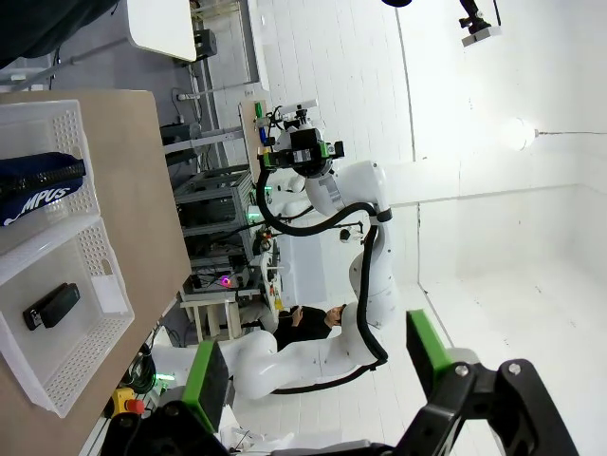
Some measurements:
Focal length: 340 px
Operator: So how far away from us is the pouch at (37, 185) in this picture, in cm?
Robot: Seen from the camera, the pouch at (37, 185) lies at a depth of 35.8 centimetres.
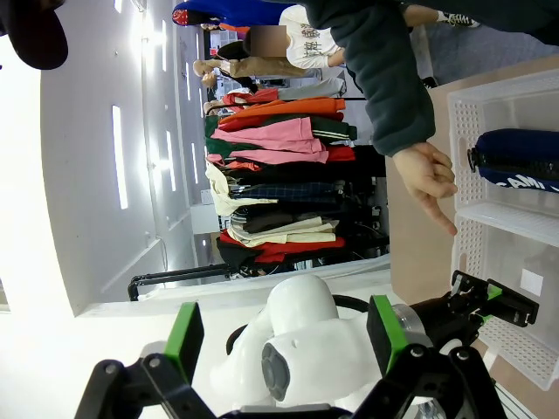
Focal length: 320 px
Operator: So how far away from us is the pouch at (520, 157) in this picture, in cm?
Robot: Seen from the camera, the pouch at (520, 157) lies at a depth of 32.8 centimetres.
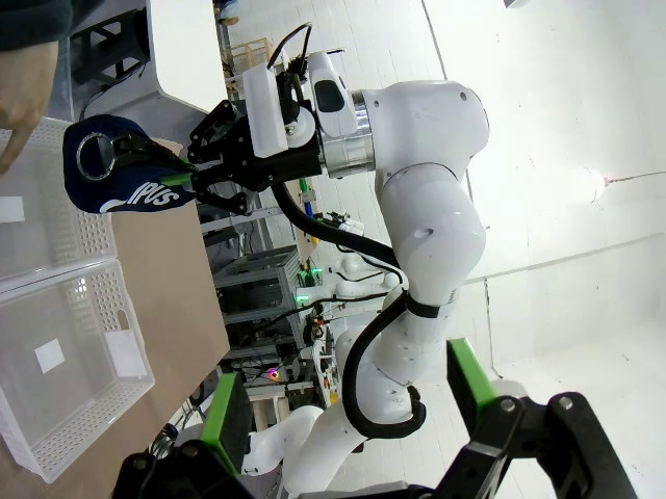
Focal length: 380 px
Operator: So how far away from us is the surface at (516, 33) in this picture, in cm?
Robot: Seen from the camera, the surface at (516, 33) lies at a depth of 319.9 centimetres.
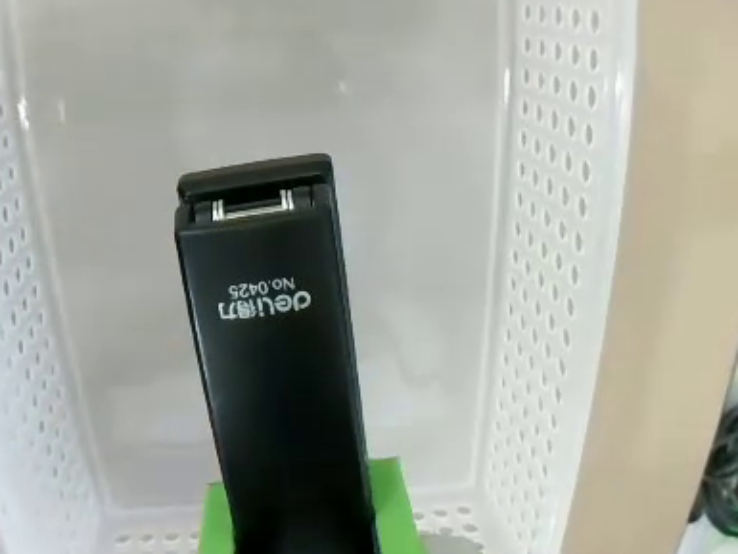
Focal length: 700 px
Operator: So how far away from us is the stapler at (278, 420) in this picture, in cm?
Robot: Seen from the camera, the stapler at (278, 420) lies at a depth of 12.0 centimetres.
